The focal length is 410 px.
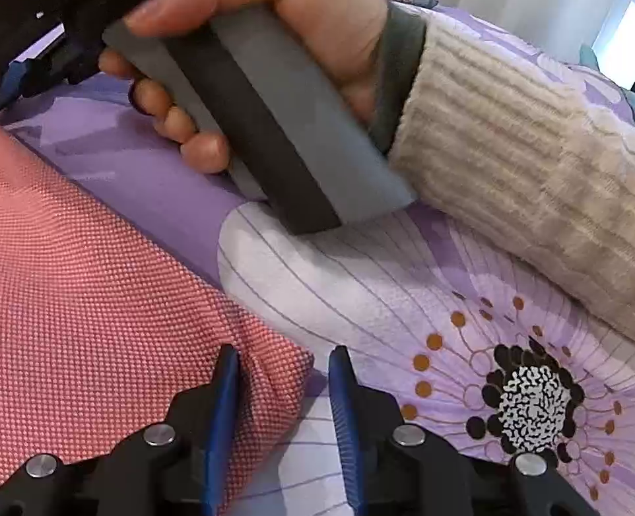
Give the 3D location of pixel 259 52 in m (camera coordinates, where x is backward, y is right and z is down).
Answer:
(-0.119, -0.018, -0.066)

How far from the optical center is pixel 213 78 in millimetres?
122

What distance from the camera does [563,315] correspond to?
17.7cm

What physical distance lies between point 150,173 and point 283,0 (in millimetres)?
89

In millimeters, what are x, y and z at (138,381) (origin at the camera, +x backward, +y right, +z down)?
(-102, -49, 34)

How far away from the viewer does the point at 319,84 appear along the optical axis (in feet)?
0.407

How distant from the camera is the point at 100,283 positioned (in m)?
0.117

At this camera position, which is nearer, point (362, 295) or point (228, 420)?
point (228, 420)

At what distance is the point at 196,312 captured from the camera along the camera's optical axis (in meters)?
0.122

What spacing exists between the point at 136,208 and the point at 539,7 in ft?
3.576

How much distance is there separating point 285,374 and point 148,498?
0.065m

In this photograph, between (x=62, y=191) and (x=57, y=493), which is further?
(x=62, y=191)

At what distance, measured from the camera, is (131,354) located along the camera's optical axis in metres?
0.106

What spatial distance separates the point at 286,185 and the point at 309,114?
0.083ft

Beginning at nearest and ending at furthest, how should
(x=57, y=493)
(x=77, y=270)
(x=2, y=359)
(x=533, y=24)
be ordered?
(x=57, y=493) → (x=2, y=359) → (x=77, y=270) → (x=533, y=24)

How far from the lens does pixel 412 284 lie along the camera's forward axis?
162mm

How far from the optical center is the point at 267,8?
0.116 meters

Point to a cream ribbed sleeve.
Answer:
[592, 225]
